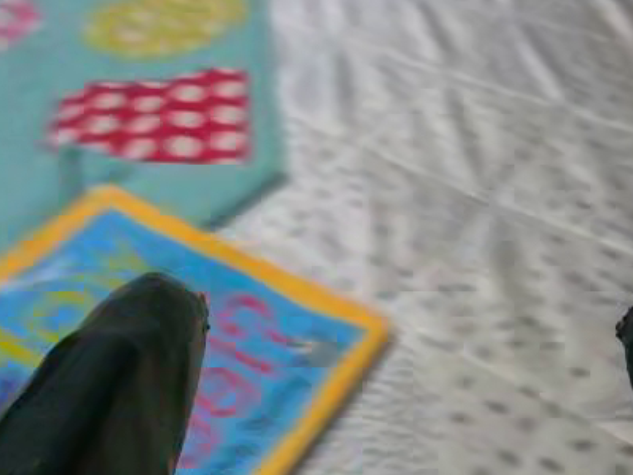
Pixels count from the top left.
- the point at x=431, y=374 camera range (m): 0.27
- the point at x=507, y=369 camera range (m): 0.27
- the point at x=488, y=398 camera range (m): 0.26
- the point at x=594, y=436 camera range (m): 0.24
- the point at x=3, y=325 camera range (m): 0.29
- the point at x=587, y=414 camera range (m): 0.25
